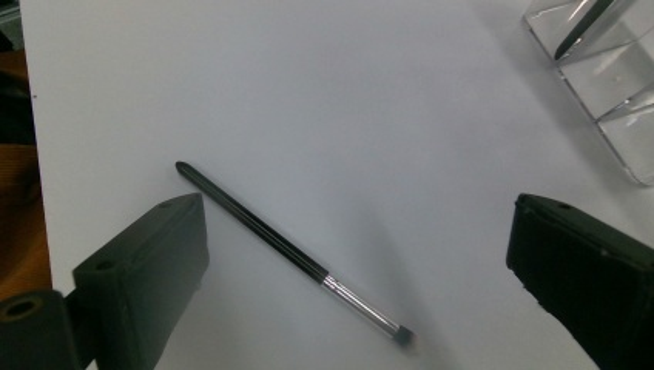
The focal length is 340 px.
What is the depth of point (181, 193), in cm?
18.2
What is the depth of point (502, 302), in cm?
16.1
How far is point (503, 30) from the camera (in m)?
0.212
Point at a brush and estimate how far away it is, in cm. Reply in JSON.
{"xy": [262, 230], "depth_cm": 17.0}
